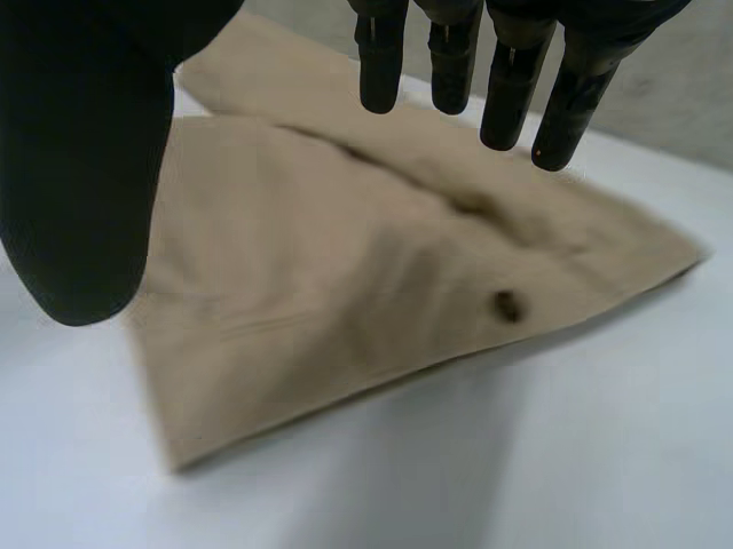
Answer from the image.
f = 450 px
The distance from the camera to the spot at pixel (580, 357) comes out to 36 cm.
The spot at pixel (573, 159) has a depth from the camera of 58 cm.
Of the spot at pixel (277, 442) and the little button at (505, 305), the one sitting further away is the little button at (505, 305).
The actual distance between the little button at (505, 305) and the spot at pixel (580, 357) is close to 7 cm.
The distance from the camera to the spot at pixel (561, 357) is 36 cm.
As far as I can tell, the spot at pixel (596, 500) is 29 cm from the camera.
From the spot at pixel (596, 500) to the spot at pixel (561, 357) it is 11 cm.
